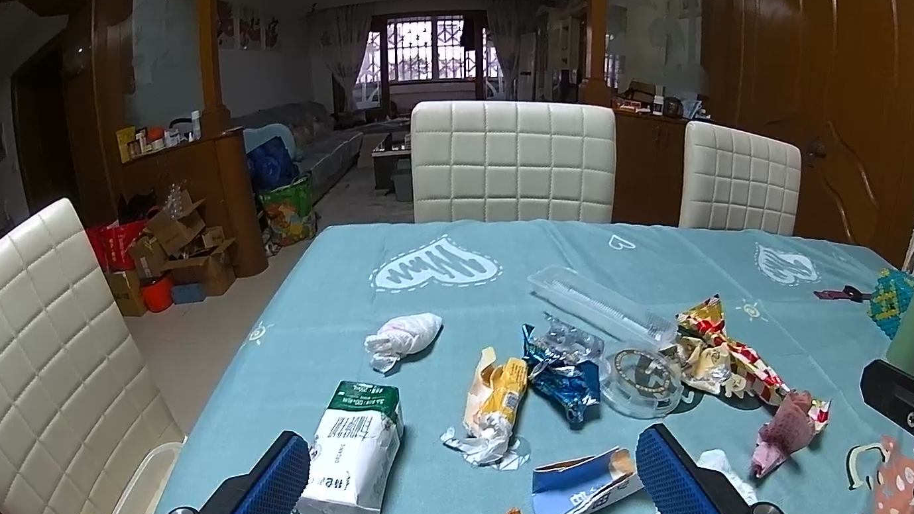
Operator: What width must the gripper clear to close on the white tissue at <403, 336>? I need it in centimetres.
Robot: About 3.8 centimetres.
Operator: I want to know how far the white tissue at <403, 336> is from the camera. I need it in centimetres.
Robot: About 36.3 centimetres.
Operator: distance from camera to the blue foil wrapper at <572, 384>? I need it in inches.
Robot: About 12.4 inches.
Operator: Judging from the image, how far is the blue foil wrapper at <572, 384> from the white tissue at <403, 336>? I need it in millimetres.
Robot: About 154 millimetres.
